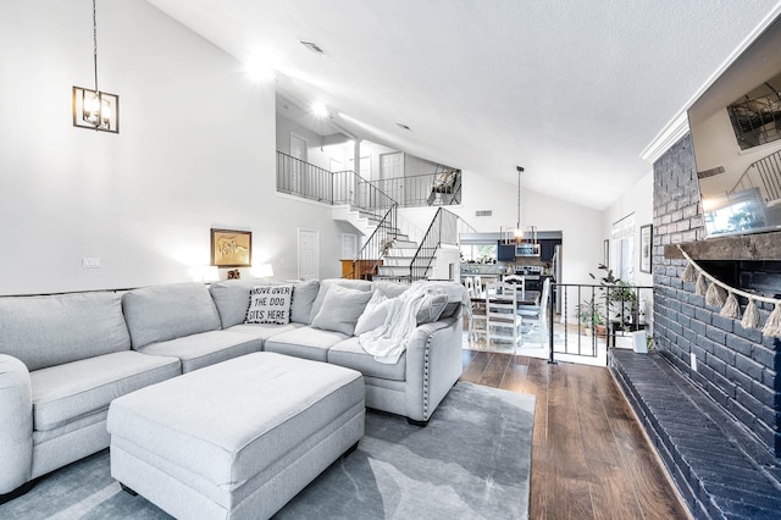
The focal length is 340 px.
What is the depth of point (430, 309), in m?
2.86
